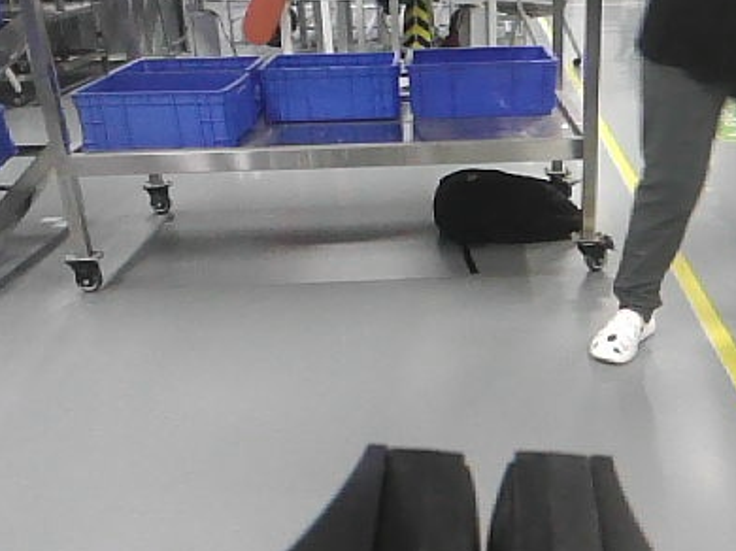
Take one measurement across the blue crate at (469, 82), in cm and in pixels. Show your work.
Actual span ≈ 42.5 cm
Endpoints: (410, 84), (555, 80)
Span in the image = √((555 - 410)² + (84 - 80)²) = 145 px
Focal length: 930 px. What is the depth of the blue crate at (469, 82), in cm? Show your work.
Distance = focal length · actual span / span in the image = 930 · 42.5 / 145 = 272.6 cm
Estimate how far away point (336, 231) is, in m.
2.933
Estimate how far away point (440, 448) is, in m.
1.805
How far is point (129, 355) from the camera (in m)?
2.175
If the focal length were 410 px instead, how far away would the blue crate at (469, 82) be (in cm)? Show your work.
Distance = focal length · actual span / span in the image = 410 · 42.5 / 145 = 120.2 cm
